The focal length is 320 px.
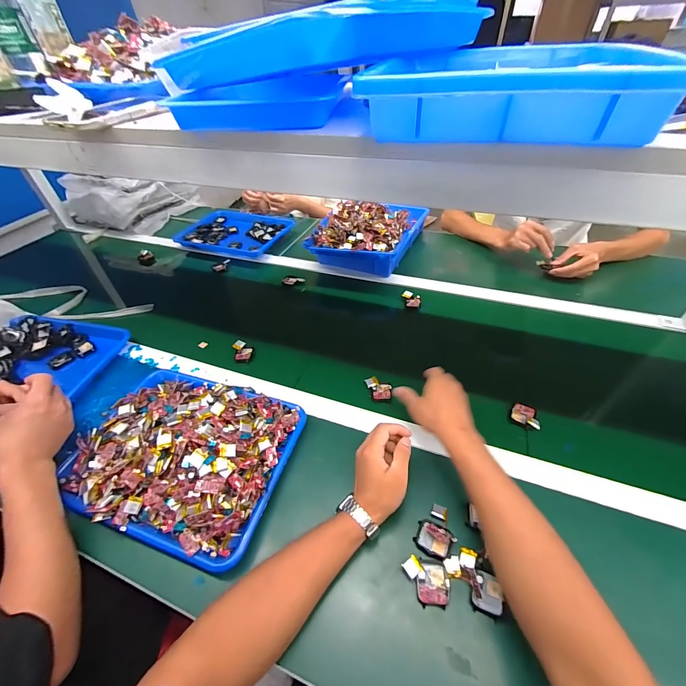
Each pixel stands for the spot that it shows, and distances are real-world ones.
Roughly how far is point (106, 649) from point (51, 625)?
0.917 ft

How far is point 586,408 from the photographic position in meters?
0.900

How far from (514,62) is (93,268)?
1456 millimetres

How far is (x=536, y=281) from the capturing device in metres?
0.848

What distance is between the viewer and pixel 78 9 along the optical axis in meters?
1.413

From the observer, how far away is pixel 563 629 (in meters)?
0.278

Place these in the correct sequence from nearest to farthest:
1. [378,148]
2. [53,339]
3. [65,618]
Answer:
[378,148]
[65,618]
[53,339]

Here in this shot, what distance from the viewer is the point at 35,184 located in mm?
1014

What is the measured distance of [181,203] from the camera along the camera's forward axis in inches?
46.35

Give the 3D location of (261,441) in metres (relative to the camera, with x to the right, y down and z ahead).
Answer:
(-0.124, 0.151, 0.488)

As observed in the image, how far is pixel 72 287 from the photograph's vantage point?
33.63 inches

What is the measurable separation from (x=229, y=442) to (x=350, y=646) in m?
0.278

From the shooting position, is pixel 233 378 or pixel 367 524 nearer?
pixel 367 524

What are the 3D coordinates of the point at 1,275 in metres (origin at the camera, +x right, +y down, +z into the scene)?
(-1.065, -0.212, 0.998)

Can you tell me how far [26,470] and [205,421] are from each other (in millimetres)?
211

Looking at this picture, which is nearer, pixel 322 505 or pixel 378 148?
pixel 378 148

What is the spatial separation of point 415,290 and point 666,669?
2.170 ft

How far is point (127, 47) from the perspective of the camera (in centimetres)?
46.1

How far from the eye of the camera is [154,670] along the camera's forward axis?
29.5cm

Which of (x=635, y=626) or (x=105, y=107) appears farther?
(x=105, y=107)

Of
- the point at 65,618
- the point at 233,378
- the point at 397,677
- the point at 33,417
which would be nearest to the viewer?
the point at 397,677

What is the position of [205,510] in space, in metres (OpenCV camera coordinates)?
(-0.178, 0.216, 0.413)

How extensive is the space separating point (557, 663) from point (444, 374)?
0.325 metres
